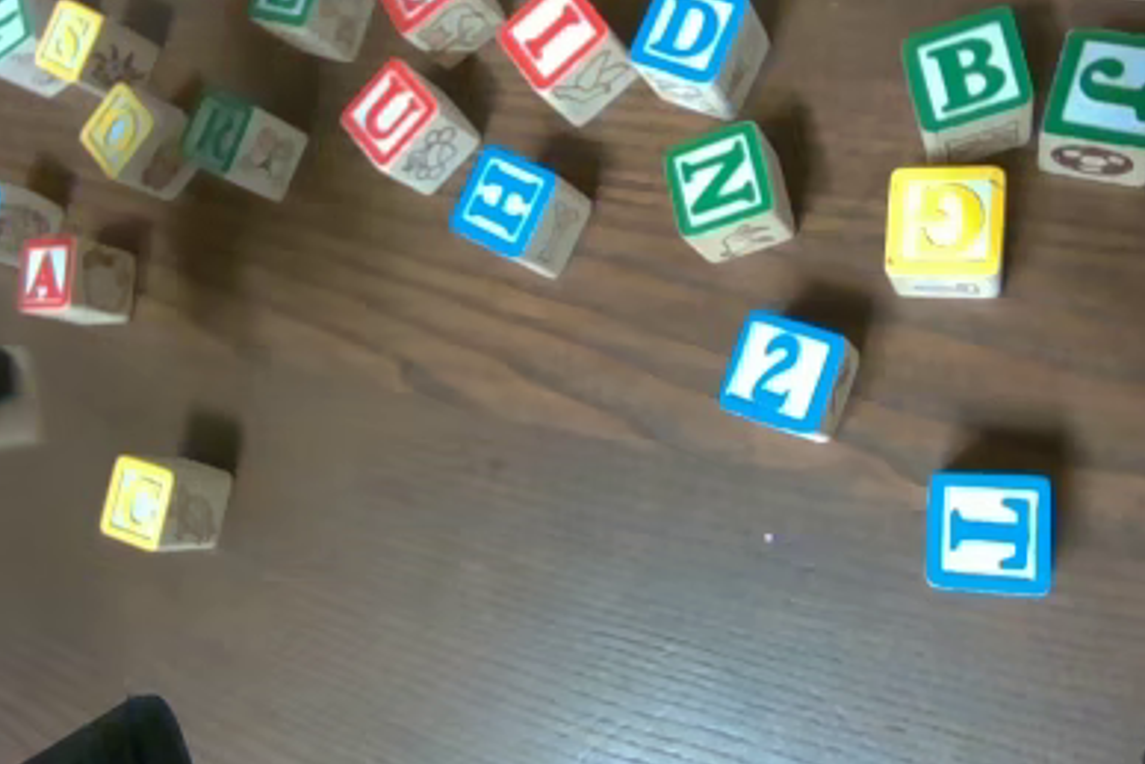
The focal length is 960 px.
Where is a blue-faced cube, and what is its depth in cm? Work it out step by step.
Position in the image: (697, 51)
Endpoints: (645, 20), (755, 70)
Size in the image = sqrt((755 - 645)**2 + (70 - 20)**2) = 121 px
Real size ~ 3.8 cm
Depth = focal length * real size / size in the image = 960 * 3.8 / 121 = 30.1 cm
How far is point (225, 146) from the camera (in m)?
0.354
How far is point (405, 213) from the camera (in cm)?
35.8
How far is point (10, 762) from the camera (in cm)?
39.9
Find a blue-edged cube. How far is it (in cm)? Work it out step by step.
Position in the image: (987, 508)
Endpoints: (928, 535), (1052, 535)
Size in the image = 1052 - 928 = 124 px
Real size ~ 3.0 cm
Depth = focal length * real size / size in the image = 960 * 3.0 / 124 = 23.2 cm
